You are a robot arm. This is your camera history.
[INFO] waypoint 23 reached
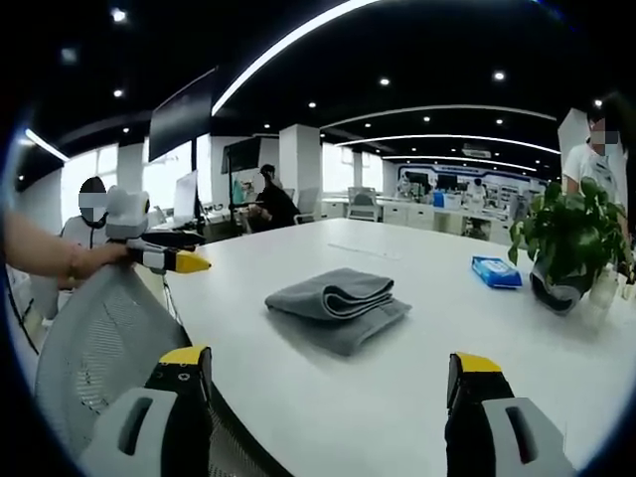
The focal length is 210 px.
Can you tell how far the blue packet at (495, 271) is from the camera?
41.0 centimeters
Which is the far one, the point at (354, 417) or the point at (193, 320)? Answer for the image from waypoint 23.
the point at (193, 320)
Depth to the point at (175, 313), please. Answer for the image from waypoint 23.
34.2 centimeters
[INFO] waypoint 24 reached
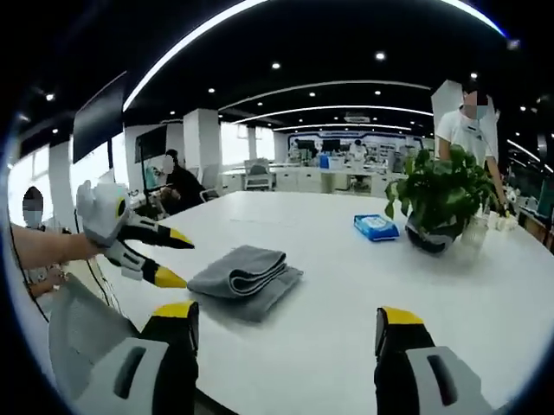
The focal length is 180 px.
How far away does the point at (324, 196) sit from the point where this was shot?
113.6 centimeters
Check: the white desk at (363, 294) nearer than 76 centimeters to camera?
yes
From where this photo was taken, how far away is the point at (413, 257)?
40.7 centimeters
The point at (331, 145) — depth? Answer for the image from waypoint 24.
524.1 centimeters
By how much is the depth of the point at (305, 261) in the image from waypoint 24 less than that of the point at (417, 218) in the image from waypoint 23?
214.4 centimeters
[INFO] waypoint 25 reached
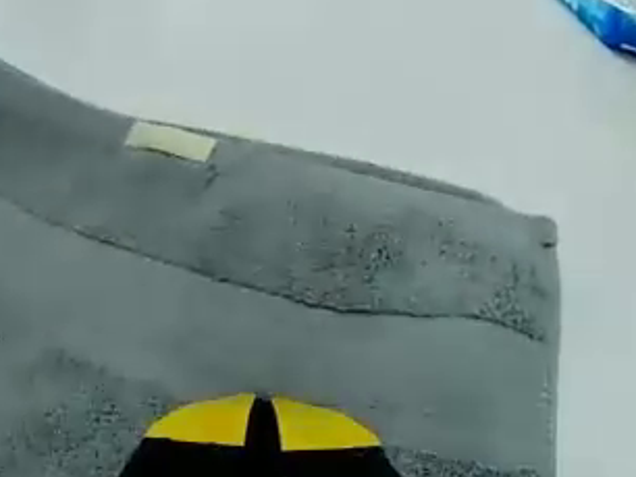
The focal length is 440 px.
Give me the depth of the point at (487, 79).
25.7 centimeters
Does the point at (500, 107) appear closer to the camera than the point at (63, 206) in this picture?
no
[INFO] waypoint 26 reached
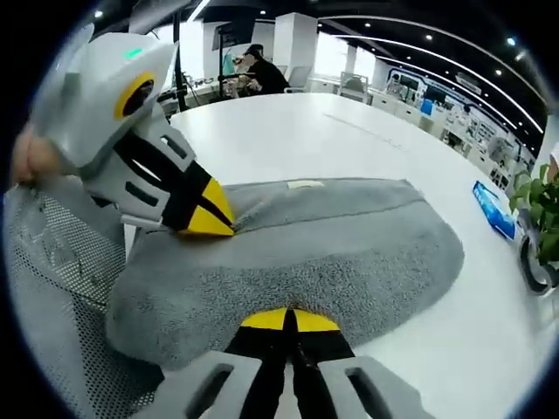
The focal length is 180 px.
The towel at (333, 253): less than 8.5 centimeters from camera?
no
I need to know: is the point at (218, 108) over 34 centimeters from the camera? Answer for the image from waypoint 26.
yes
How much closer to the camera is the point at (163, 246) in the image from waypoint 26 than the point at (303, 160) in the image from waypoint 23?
383.1 centimeters
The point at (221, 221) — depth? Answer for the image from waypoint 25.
15.5 centimeters
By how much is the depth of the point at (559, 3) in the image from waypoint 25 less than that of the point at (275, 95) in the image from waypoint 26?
39.3 centimeters
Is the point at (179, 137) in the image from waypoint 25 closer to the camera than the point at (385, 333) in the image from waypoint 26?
no
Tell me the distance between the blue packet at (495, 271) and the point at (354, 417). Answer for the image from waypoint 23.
49.2 centimeters
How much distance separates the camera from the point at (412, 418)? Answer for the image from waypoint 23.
14.9 centimeters
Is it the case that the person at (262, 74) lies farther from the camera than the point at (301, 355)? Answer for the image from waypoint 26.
yes
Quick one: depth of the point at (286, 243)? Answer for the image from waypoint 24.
55.6 centimeters
